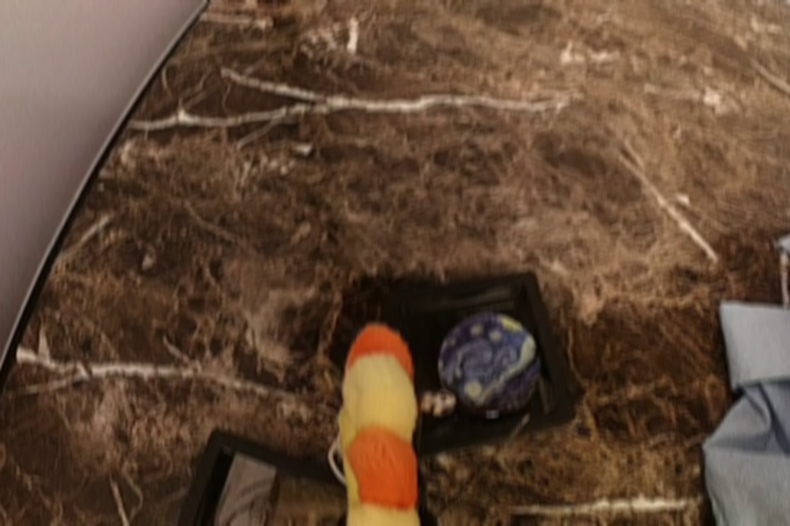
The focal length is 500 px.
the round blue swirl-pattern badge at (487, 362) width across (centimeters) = 4.3
